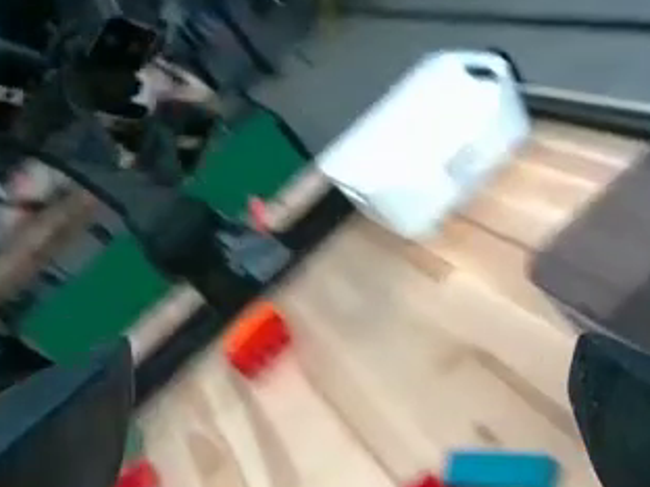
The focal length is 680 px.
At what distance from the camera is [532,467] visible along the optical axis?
0.39 metres

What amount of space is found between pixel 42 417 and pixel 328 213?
0.65 m

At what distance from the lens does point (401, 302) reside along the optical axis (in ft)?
1.87

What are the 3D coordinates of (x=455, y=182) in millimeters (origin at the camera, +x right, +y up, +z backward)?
(117, 55, -619)

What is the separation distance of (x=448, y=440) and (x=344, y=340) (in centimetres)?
15.5

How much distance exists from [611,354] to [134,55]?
18.31 inches

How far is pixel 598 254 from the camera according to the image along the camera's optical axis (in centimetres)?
45.3

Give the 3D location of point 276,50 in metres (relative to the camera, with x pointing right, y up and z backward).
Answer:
(-0.139, 0.541, -1.913)

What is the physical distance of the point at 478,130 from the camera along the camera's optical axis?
0.63 m

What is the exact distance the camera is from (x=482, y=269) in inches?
21.27

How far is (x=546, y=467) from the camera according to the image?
0.39m

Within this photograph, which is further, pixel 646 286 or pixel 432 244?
pixel 432 244

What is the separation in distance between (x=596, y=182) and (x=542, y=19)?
88.26 inches

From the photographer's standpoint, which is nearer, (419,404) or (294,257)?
(419,404)

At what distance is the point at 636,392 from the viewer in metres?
0.09

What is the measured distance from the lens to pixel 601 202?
445 mm

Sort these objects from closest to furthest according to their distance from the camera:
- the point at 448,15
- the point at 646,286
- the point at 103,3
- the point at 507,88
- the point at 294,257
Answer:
the point at 646,286 < the point at 103,3 < the point at 507,88 < the point at 294,257 < the point at 448,15

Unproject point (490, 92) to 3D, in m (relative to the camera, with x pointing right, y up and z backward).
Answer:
(0.157, 0.144, -0.652)

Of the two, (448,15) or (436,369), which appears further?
(448,15)

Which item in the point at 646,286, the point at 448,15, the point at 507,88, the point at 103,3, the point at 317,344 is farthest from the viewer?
the point at 448,15

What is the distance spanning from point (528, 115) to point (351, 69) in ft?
7.58

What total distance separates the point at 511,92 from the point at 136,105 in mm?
351

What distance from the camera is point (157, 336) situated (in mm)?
726
